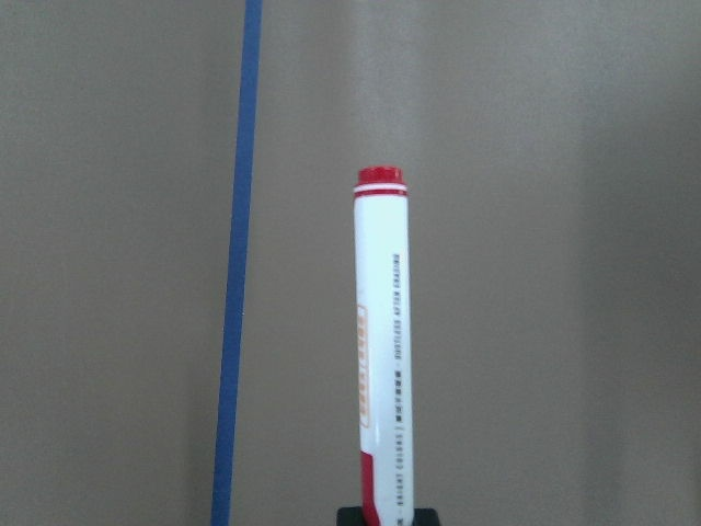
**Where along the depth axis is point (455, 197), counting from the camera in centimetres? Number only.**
29.3

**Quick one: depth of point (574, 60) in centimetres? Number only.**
30.0

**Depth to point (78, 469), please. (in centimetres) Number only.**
27.7

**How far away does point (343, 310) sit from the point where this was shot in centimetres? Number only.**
28.8

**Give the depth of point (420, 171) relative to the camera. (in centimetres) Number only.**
29.3

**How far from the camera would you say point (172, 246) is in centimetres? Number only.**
28.6

